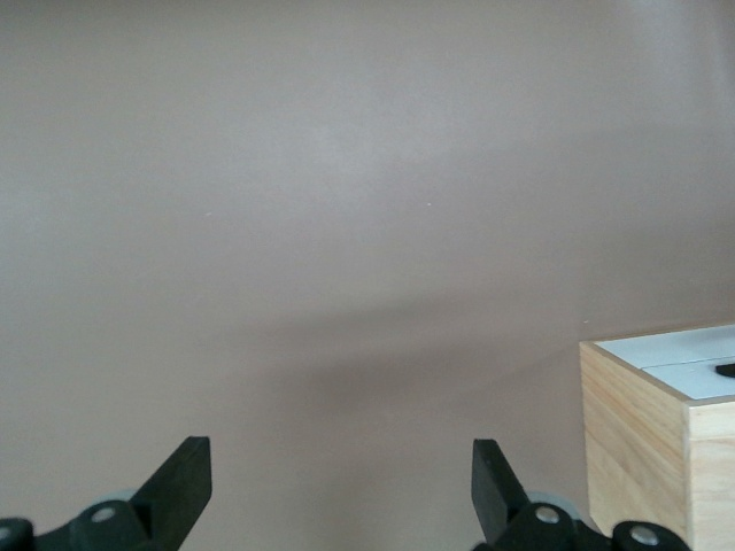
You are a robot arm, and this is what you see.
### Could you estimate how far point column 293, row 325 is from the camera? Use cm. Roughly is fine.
58 centimeters

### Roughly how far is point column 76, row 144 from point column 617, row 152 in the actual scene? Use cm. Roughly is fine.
67 centimeters

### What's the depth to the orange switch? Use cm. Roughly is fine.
I can't spot any orange switch.

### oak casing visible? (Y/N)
Y

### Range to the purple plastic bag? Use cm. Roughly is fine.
I can't see the purple plastic bag here.

